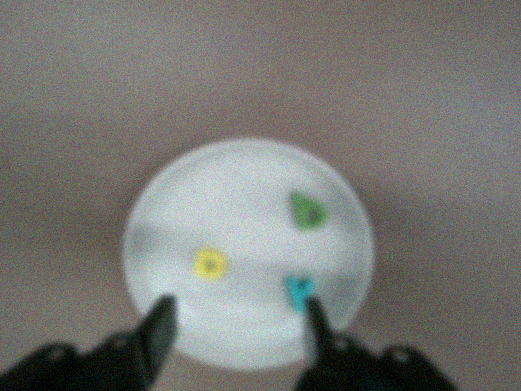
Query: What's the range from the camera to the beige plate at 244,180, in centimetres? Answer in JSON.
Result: {"value_cm": 25.7}
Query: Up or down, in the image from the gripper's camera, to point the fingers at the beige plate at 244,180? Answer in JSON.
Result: {"value": "up"}
